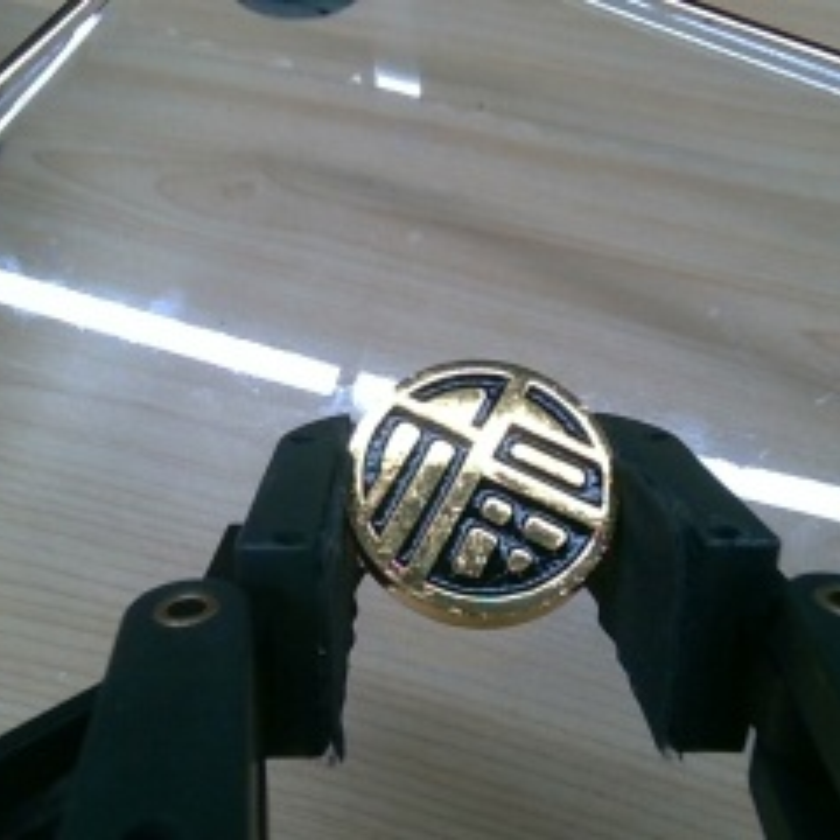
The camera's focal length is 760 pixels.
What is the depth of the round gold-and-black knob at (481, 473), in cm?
9.3
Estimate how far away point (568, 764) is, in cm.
14.9
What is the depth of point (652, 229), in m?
0.209
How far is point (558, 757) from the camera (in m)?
0.150
